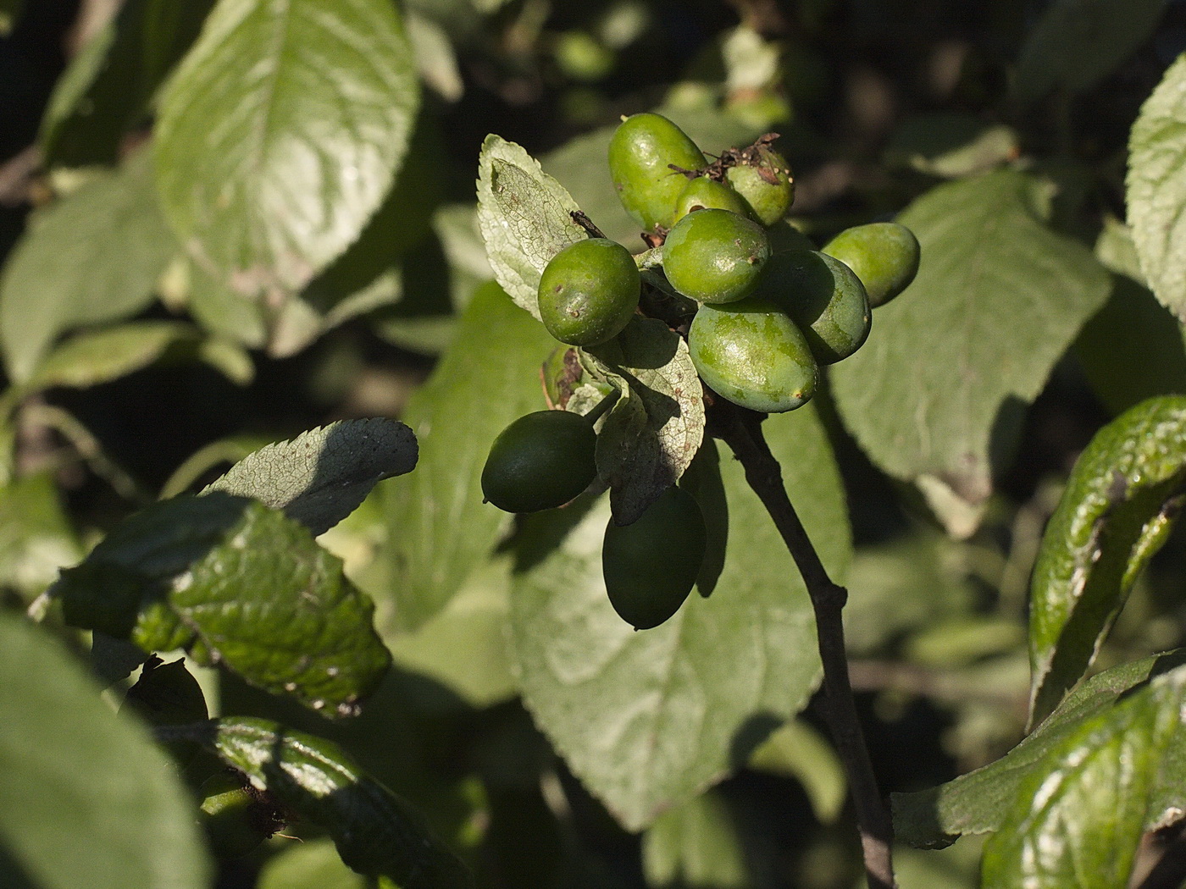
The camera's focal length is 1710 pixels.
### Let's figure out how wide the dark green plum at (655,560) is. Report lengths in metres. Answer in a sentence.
That'd be about 0.015 metres.

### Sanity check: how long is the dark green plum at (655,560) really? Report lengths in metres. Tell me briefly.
About 0.022 metres, I think.

